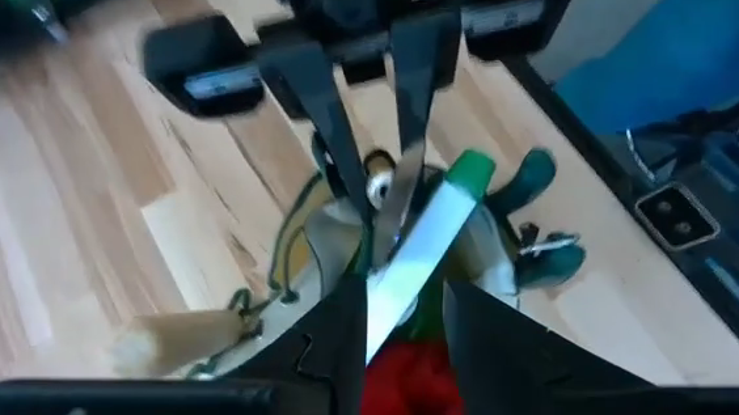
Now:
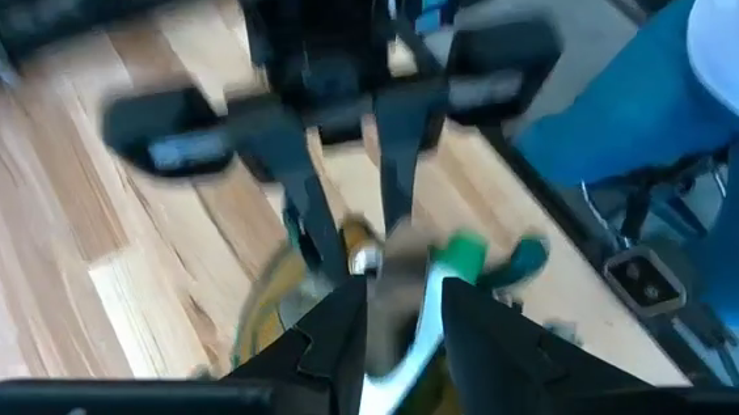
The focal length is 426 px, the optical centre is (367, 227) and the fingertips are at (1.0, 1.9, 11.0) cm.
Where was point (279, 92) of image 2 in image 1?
[301, 18]
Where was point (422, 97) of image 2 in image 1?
[435, 21]
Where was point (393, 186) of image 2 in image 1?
[408, 112]
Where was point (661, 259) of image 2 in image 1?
[695, 195]
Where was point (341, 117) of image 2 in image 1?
[362, 47]
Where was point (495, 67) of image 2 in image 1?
out of view
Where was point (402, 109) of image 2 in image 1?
[415, 33]
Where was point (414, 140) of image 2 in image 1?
[427, 65]
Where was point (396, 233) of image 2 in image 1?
[409, 156]
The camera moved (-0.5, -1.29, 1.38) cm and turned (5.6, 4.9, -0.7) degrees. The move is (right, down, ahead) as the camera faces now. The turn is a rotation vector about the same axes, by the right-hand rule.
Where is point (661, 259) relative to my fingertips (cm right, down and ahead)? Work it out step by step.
Same point in image 1: (695, 195)
Lens distortion: small
Corrected for the turn = (695, 195) rotated by (-5.6, -4.9, 0.7) degrees = (640, 241)
Shift in x = 640 - 661 = -21 px
Pixels from centre = 640 - 367 = 273 px
Depth = (focal length · move right - pixels from centre · move ahead) / shift = (426 · (-0.5) - 273 · 1.38) / (-21) = (-213 - 376.74) / (-21) = -589.74 / (-21) = 28.1 cm
Right of the camera ≈ 19.6 cm
Down from the camera ≈ 2.2 cm
Offset = (right, down, depth) - fingertips = (19.6, 2.2, 28.1) - (1.0, 1.9, 11.0) = (18.6, 0.3, 17.1) cm
Would the fingertips close on that exact spot? no
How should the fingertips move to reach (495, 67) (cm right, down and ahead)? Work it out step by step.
Same point in image 1: out of view, so can't triangulate
Estimated depth ≈ 17.5 cm
Right of the camera = (x - centre x) · depth / focal length = (495 - 367) · 17.5 / 426 = 5.3 cm
Down from the camera = (y - centre y) · depth / focal length = (67 - 227) · 17.5 / 426 = -6.6 cm
Offset = (right, down, depth) - fingertips = (5.3, -6.6, 17.5) - (1.0, 1.9, 11.0) = (4.3, -8.5, 6.5) cm
Would the fingertips close on that exact spot? no
